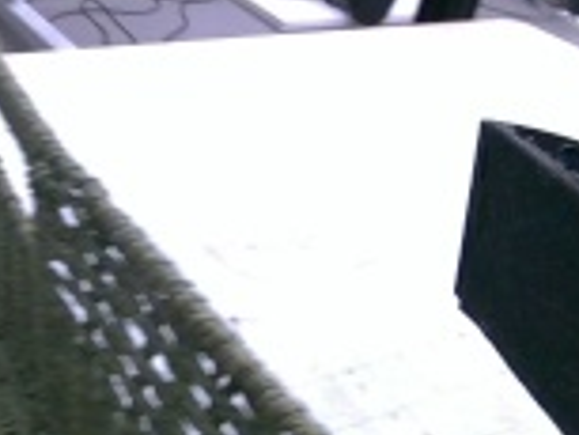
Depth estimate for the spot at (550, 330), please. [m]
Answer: Roughly 0.097 metres.
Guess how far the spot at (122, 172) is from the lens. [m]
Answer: Roughly 0.457 metres.
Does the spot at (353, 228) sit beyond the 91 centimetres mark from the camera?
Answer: No.
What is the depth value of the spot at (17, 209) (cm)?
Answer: Roughly 28.0 centimetres.
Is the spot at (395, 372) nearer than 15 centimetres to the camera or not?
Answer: No.
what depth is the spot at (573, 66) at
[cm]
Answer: Roughly 77.6 centimetres.
